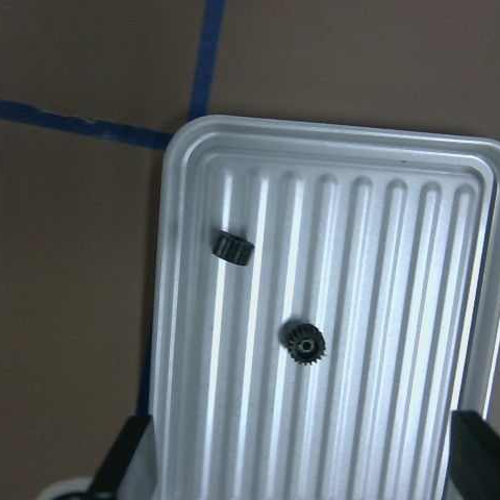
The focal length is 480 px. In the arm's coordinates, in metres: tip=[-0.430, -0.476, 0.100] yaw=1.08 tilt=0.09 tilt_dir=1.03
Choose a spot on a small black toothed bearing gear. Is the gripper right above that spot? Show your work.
Small black toothed bearing gear: at (306, 344)
Spot straight below the gripper: (268, 333)
Offset right in the picture ≈ 0.021 m
Offset up in the picture ≈ -0.008 m
Picture right, in the arm's axes = (cos(yaw), sin(yaw)) = (cos(1.08), sin(1.08)) = (0.471, 0.882)
Picture up, in the arm's axes = (-sin(yaw), cos(yaw)) = (-0.882, 0.471)
Move = offset right × picture right + offset up × picture up = 0.021 × (0.471, 0.882) + (-0.008) × (-0.882, 0.471) = (0.017, 0.015) m
New position = tip + move = (-0.430, -0.476) + (0.017, 0.015) = (-0.413, -0.461) m
Length of the move = √(0.017² + 0.015²) = 0.023 m
Lined up (within 0.02 m)? 0.023 ≥ 0.02, so no
